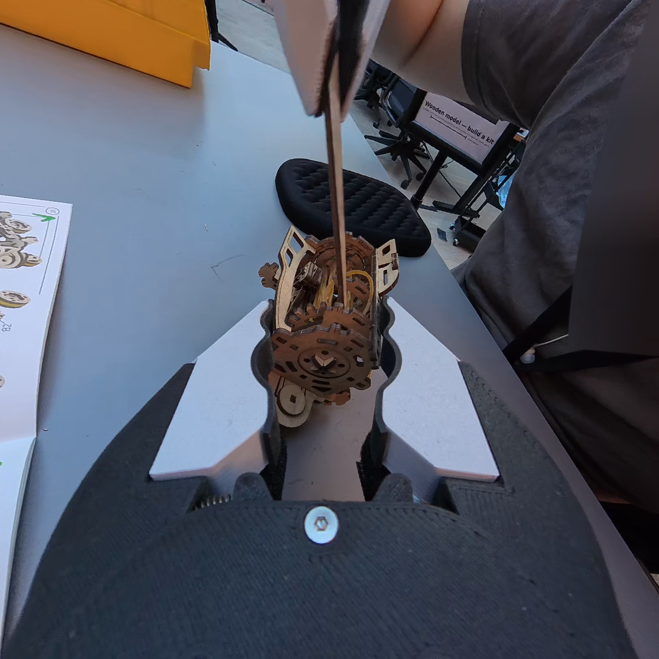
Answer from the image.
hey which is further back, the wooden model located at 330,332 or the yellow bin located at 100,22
The yellow bin.

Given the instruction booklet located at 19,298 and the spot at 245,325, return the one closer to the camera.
The spot at 245,325.

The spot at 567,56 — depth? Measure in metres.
0.245m.

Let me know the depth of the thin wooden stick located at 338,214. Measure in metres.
0.124m.

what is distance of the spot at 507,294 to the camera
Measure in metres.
0.295m.

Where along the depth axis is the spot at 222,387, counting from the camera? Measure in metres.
0.084m.

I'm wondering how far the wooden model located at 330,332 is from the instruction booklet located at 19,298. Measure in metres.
0.156m.

